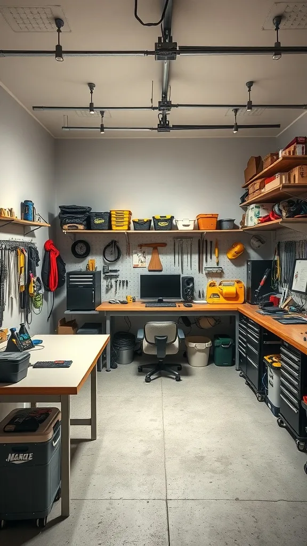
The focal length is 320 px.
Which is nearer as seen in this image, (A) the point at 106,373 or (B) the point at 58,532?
(B) the point at 58,532

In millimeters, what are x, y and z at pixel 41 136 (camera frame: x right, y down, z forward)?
(-1494, -1829, 4340)

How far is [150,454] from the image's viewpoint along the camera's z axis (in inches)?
98.0

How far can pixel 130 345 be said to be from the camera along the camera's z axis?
15.0 feet

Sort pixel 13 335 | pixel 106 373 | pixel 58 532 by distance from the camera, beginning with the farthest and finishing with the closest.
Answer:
pixel 106 373 → pixel 13 335 → pixel 58 532

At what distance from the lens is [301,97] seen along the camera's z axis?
3.56m

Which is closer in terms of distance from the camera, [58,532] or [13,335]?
[58,532]

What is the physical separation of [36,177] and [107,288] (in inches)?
72.1

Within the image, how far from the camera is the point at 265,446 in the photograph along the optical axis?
2584 millimetres

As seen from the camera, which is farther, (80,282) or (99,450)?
(80,282)

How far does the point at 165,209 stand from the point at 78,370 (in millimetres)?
3399

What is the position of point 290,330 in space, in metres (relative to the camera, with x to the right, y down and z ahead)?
(1.19, 0.50, 2.81)

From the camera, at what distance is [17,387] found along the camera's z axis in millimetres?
1710

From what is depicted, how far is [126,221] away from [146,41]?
7.32 ft

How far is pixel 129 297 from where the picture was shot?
4.72m

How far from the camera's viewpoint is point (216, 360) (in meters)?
4.49

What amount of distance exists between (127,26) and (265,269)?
315cm

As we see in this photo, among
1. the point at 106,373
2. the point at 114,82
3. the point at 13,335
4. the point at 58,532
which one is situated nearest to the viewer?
the point at 58,532

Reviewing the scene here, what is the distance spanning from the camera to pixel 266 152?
15.9 ft

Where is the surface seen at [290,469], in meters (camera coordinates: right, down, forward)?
(0.97, 1.40, 2.31)

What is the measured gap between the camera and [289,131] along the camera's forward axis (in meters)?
4.34

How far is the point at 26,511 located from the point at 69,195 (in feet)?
13.2

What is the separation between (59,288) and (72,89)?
2712 mm
